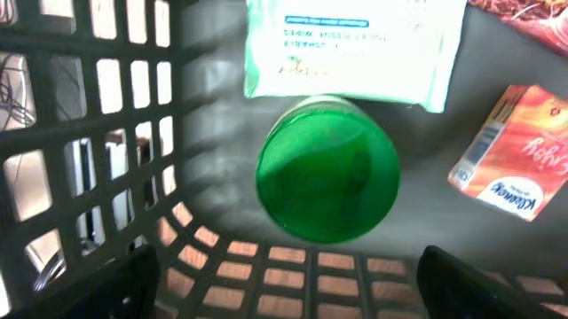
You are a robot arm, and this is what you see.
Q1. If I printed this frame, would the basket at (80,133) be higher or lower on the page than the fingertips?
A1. higher

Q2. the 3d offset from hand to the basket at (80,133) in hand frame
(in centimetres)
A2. 9.1 left; 2.7 up; 4.9 forward

